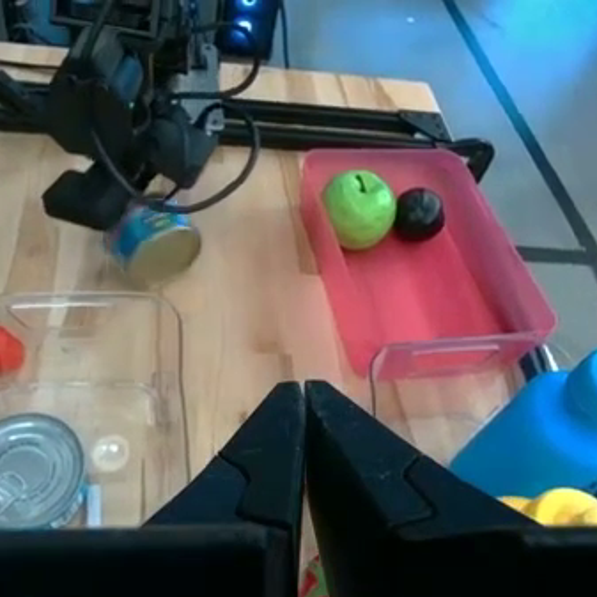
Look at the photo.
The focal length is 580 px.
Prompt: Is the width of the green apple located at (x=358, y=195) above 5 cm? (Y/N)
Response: Y

